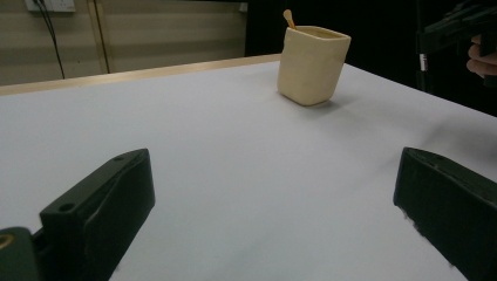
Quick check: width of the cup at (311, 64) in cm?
about 9.8 cm
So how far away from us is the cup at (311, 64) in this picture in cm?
about 38.0 cm
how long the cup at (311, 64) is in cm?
about 13.9 cm
